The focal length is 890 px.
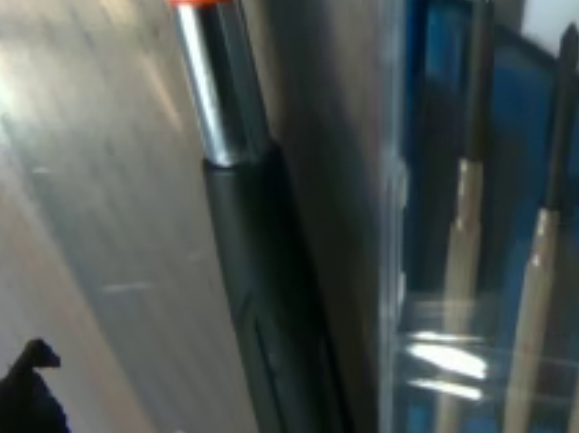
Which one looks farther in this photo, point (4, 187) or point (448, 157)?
point (4, 187)

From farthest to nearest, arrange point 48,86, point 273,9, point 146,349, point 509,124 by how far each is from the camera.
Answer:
point 146,349, point 48,86, point 273,9, point 509,124

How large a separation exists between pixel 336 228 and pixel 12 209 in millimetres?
59

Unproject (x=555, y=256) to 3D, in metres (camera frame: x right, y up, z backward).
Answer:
(0.034, -0.005, -0.111)

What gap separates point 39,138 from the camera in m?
0.16

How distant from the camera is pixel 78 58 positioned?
0.15m

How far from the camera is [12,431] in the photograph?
0.10 metres

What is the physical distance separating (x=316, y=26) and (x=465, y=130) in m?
0.04

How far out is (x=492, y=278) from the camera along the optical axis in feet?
0.38

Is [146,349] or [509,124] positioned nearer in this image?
[509,124]

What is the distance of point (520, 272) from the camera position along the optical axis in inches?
4.53

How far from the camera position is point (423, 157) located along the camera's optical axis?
11.1 centimetres

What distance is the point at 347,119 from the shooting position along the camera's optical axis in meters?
0.14

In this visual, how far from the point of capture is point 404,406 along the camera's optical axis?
135mm

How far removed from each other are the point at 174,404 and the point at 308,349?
0.04m

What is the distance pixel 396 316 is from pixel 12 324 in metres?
0.09

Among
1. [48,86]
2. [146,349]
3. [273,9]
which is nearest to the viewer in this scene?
[273,9]

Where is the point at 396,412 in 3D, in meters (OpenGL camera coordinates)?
(0.016, -0.029, -0.136)

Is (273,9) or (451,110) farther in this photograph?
(273,9)

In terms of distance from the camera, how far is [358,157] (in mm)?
141

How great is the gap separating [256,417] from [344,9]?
7.3cm

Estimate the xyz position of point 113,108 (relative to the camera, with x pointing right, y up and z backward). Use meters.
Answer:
(-0.027, 0.018, -0.153)
